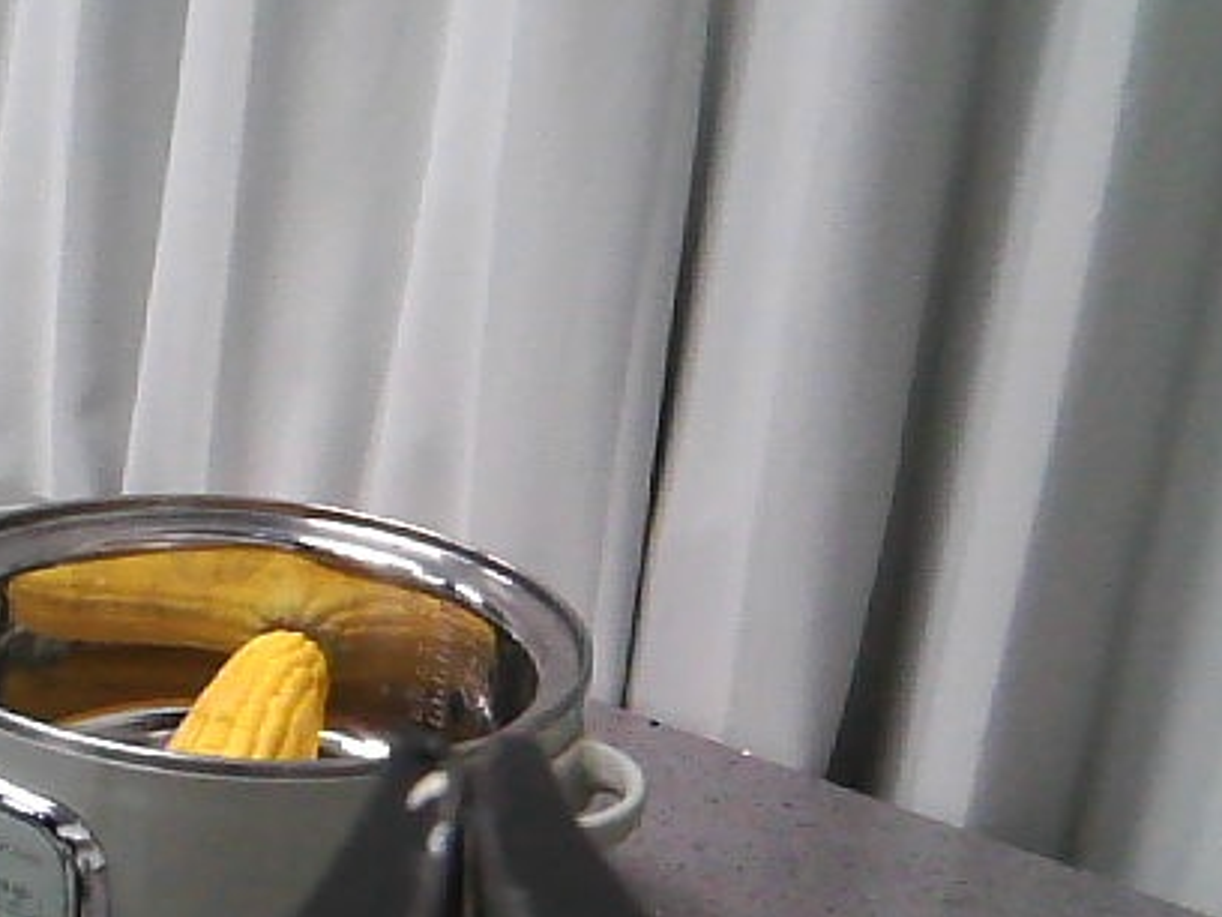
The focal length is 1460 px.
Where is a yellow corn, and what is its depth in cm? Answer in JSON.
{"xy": [262, 708], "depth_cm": 48.8}
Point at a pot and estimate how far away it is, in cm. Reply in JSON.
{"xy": [61, 888], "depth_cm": 37.8}
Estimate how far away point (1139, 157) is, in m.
0.646
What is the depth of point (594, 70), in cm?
73.3
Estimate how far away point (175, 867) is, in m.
0.384
